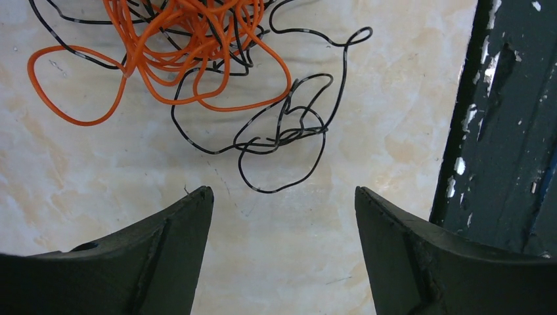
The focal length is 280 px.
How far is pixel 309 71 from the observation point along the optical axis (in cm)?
16.1

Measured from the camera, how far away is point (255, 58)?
157 millimetres

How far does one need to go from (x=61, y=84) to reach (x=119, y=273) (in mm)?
143

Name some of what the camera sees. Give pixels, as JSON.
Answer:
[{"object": "orange strands", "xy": [190, 39]}]

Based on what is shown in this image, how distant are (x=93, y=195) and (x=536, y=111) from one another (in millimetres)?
282

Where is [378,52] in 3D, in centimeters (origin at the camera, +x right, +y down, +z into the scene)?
(5.4, -5.9, 15.9)

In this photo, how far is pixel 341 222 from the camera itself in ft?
0.641

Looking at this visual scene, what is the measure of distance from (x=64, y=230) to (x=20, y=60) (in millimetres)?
108

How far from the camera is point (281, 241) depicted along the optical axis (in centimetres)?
19.8

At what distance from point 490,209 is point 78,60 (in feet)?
0.896

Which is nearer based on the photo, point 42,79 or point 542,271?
point 542,271

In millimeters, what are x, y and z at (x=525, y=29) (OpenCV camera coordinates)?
(134, -71, 155)

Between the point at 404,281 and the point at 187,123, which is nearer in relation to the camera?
the point at 404,281

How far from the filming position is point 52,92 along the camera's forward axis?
15.9 centimetres

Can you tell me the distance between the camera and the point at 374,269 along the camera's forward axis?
117 millimetres

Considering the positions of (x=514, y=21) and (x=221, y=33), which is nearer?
(x=221, y=33)

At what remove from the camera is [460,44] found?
0.159 m

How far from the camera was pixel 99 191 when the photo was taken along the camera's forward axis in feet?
0.594
